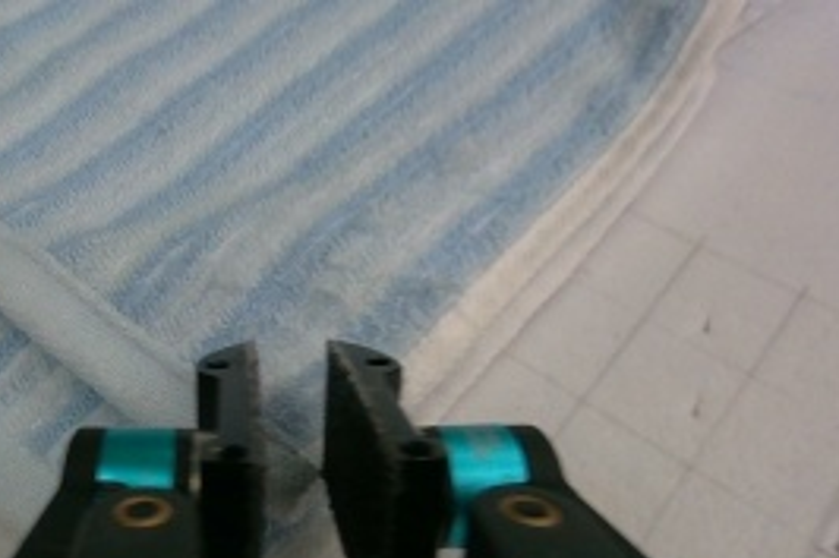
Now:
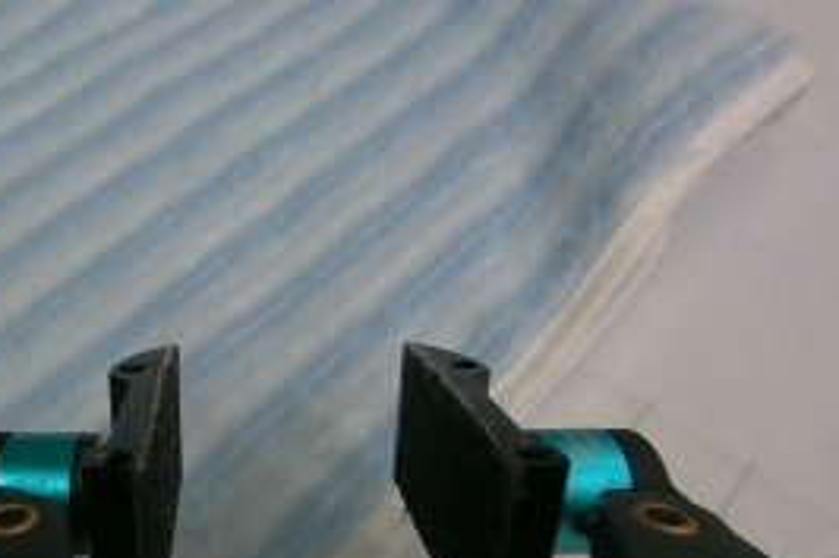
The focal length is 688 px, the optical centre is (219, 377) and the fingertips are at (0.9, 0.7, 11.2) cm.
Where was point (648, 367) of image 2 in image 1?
[697, 209]
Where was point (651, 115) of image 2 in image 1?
out of view
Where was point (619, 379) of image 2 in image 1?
[670, 221]
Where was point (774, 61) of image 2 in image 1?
out of view
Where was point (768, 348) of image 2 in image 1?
[813, 186]
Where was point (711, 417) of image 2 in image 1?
[761, 250]
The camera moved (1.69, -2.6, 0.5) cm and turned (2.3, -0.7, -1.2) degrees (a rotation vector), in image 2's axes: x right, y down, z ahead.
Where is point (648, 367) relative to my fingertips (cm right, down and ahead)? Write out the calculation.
In image 1: (697, 209)
Lens distortion: small
Without the rotation = (697, 209) rotated by (-2.3, 0.7, 1.2) degrees = (708, 247)
Shift in y = 247 - 367 = -120 px
Pixels from centre = 247 - 377 = -130 px
Depth = (focal length * move down - pixels from centre * move ahead) / shift = (688 * (-2.6) - (-130) * 0.5) / (-120) = (-1788.8 - (-65)) / (-120) = -1723.8 / (-120) = 14.4 cm
Right of the camera = (x - centre x) * depth / focal length = (648 - 219) * 14.4 / 688 = 9.0 cm
Down from the camera = (y - centre y) * depth / focal length = (367 - 377) * 14.4 / 688 = -0.2 cm
From the fingertips = (right, down, depth) - fingertips = (9.0, -0.2, 14.4) - (0.9, 0.7, 11.2) = (8.1, -0.9, 3.2) cm
Between the fingers? no
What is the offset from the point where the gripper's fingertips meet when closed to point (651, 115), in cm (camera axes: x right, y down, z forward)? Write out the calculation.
In image 1: out of view, so can't triangulate
Depth: about 17.6 cm
Right of the camera: about 11.2 cm
Down from the camera: about -6.8 cm
From the fingertips = (right, down, depth) - fingertips = (11.2, -6.8, 17.6) - (0.9, 0.7, 11.2) = (10.3, -7.5, 6.4) cm
Between the fingers? no
